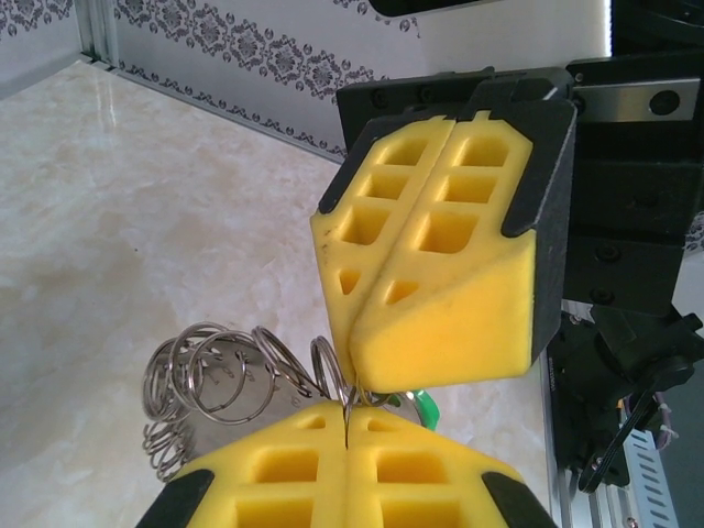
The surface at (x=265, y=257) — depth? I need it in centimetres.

Approximately 47.1 centimeters.

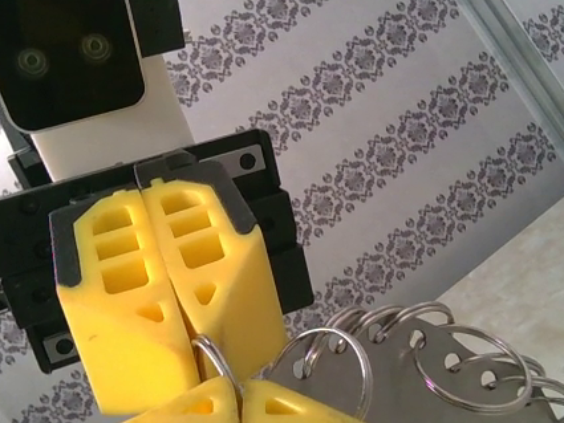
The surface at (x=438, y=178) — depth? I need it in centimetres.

Approximately 81.7 centimeters.

